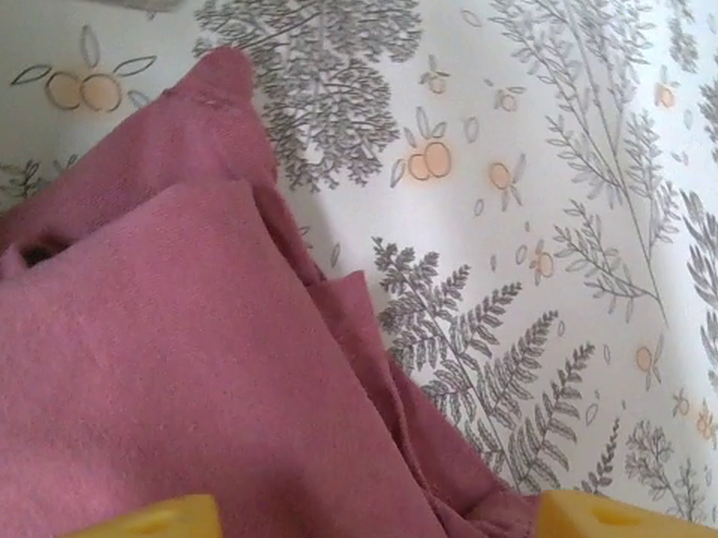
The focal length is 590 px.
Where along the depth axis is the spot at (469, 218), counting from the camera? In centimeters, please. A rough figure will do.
around 19 centimeters
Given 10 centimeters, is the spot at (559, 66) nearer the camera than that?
no
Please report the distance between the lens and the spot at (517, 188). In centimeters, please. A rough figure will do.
around 20 centimeters
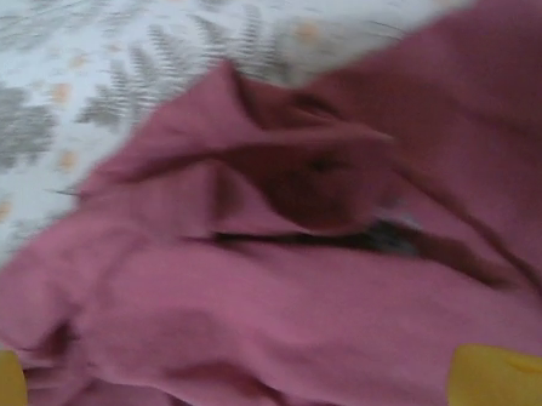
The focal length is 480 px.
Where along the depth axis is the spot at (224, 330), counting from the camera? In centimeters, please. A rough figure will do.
around 24 centimeters
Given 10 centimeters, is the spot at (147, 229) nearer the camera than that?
no
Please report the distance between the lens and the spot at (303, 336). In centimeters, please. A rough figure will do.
around 22 centimeters
